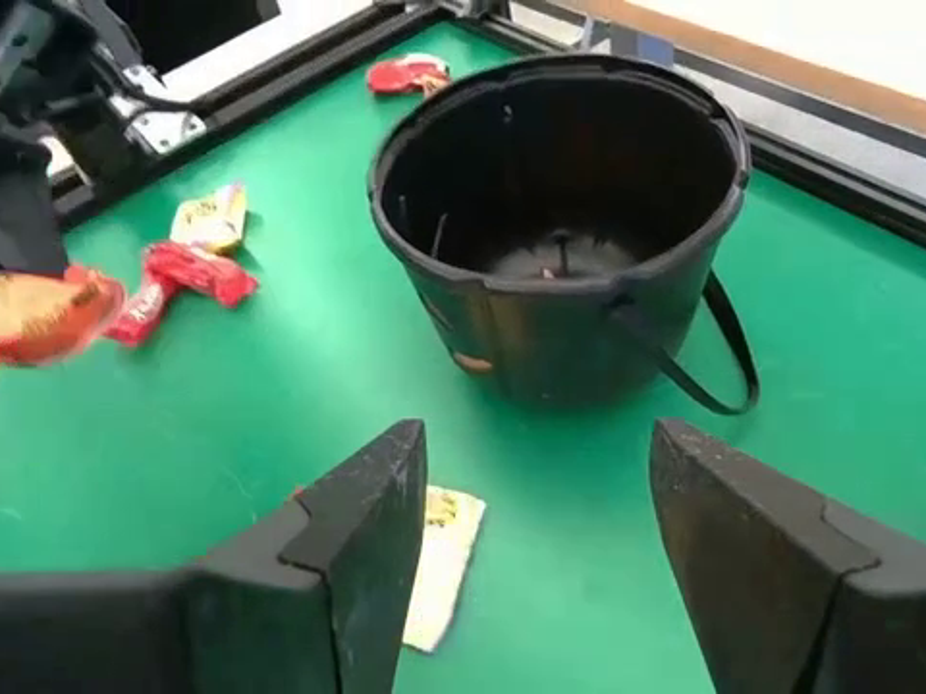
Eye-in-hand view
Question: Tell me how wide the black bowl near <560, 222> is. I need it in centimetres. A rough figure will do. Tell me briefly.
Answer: Around 15cm across.

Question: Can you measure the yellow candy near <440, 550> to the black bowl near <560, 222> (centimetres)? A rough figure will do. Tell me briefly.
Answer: approx 22cm

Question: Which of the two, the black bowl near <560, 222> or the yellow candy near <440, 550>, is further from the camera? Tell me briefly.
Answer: The black bowl, I'd say.

